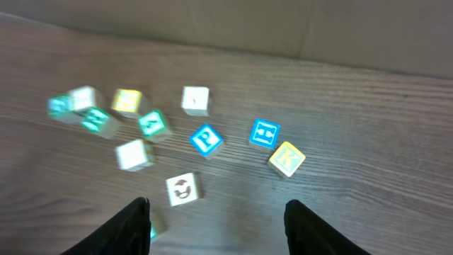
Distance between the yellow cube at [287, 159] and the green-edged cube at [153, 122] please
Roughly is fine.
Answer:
7 inches.
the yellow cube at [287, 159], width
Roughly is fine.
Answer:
1 inch.
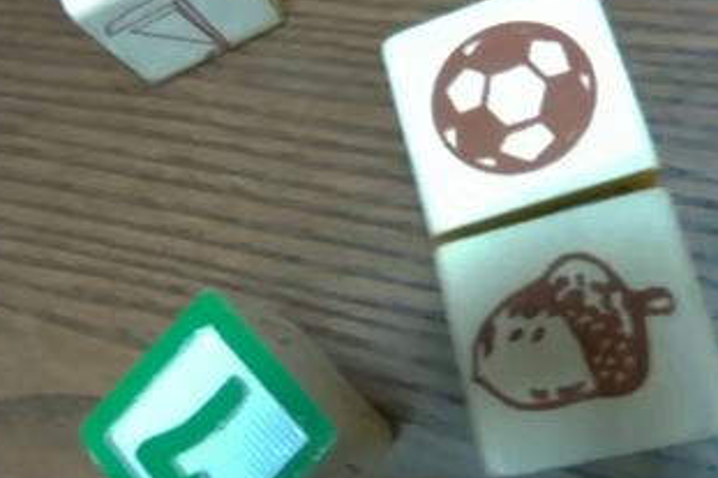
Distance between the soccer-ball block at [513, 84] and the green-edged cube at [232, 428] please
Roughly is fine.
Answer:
2 inches.
